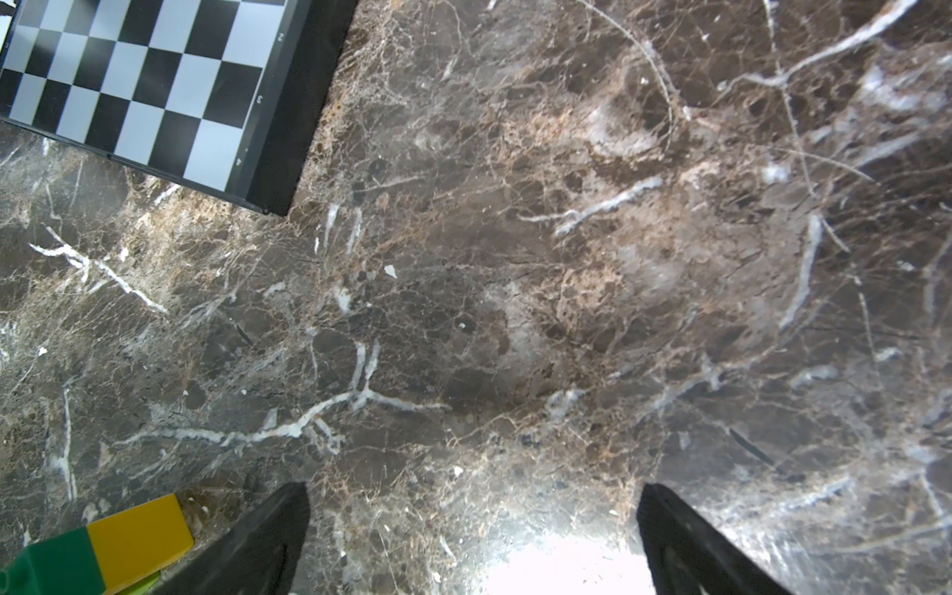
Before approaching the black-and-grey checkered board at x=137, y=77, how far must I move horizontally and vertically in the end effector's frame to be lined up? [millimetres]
204 mm left / 112 mm up.
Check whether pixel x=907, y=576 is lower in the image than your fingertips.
Yes.
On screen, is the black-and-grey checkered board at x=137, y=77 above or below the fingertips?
Above.
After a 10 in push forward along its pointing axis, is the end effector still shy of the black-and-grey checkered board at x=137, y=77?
No.
